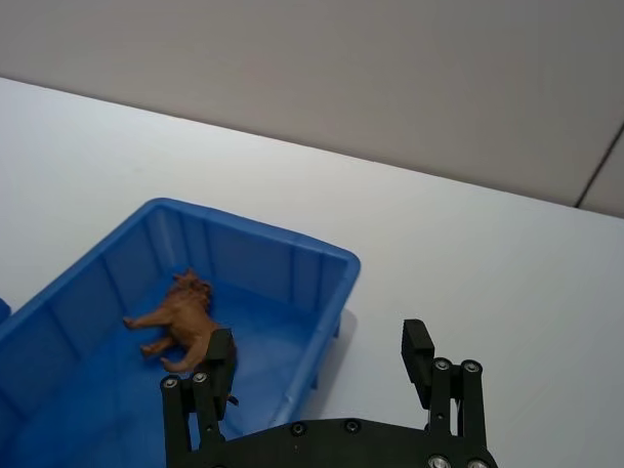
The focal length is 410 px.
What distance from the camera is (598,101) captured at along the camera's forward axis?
393mm

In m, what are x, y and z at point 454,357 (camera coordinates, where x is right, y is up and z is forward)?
(0.110, -0.096, 0.312)

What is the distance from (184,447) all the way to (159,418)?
6.34 inches

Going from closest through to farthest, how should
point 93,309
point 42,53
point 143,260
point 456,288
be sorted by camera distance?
1. point 93,309
2. point 143,260
3. point 456,288
4. point 42,53

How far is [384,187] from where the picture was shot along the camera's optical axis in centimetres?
47.1

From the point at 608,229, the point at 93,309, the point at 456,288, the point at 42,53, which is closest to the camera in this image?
the point at 93,309

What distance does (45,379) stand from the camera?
257 millimetres

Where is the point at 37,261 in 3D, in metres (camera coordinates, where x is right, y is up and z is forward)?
(-0.256, -0.026, 0.370)

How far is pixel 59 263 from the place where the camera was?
14.55 inches

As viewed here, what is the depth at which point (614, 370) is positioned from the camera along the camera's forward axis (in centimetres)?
31.0

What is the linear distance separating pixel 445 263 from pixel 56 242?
37.8 centimetres

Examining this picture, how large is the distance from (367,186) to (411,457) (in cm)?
38.6

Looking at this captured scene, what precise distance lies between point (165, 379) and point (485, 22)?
1.369 feet

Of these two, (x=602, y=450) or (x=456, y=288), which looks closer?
(x=602, y=450)

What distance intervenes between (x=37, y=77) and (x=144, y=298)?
538 mm

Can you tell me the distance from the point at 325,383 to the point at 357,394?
24 millimetres

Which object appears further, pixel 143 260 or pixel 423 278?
pixel 423 278

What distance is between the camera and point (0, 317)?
30.2 cm

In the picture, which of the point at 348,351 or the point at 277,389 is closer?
the point at 277,389

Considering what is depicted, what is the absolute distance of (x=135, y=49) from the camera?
1.805 ft

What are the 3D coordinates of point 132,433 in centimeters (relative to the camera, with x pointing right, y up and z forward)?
(-11.4, -12.7, 25.3)

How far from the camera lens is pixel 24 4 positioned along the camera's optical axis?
0.569 m

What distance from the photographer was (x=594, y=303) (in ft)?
1.170
